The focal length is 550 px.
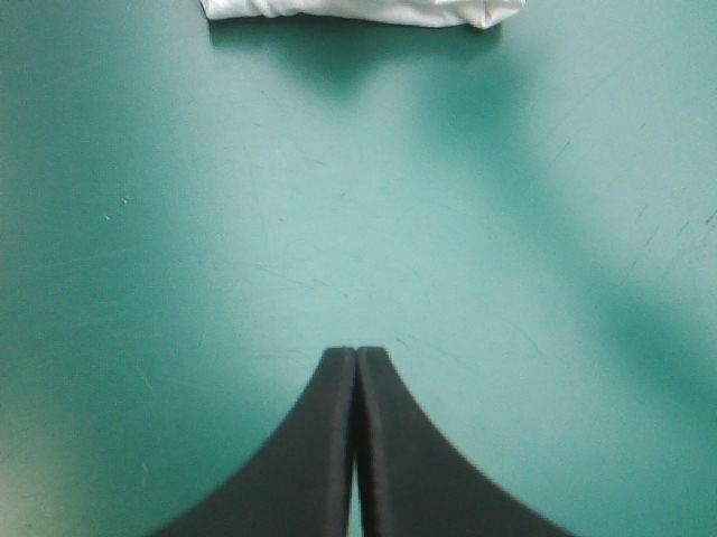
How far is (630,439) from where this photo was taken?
0.323 metres

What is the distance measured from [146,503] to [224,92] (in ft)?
0.780

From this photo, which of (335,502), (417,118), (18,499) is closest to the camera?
(335,502)

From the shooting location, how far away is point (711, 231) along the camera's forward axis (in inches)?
14.56

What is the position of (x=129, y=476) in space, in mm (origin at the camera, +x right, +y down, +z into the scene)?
(-113, 119, 282)

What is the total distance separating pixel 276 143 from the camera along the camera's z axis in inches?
13.58

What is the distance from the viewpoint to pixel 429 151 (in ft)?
1.175

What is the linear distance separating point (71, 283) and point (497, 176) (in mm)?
262

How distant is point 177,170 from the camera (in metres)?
0.332

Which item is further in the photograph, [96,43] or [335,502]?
[96,43]

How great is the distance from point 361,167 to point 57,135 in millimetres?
180

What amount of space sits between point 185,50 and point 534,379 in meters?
0.295

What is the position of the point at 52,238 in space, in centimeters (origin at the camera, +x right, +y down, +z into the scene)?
(-16.8, -0.1, 31.1)

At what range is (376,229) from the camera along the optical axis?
337 millimetres

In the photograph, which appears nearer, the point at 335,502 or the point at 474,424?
the point at 335,502

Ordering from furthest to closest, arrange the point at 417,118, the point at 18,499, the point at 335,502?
the point at 417,118
the point at 18,499
the point at 335,502

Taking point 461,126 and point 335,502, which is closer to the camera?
point 335,502

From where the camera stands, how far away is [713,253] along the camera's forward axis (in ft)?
1.198

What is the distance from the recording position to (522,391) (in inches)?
12.65

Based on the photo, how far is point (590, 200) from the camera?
1.193 feet

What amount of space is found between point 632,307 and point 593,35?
198 millimetres

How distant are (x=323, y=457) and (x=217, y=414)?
0.240 meters

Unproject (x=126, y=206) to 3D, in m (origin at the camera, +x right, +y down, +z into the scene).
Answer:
(-0.131, -0.020, 0.321)
